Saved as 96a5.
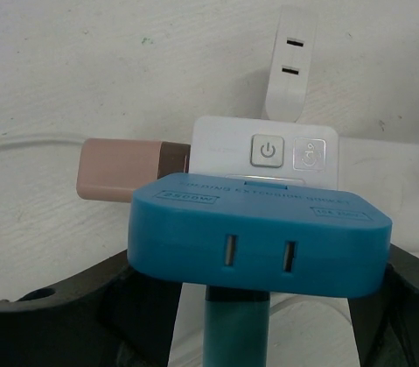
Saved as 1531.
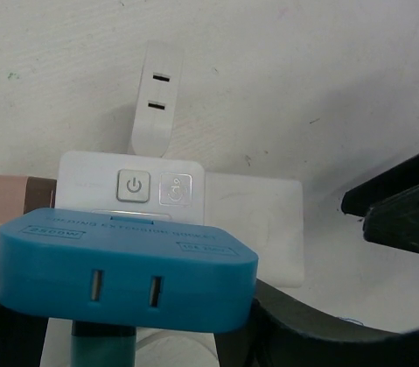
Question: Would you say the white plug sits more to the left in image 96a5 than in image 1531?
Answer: no

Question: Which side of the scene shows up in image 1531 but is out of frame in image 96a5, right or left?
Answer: right

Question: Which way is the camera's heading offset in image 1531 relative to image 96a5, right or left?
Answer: right

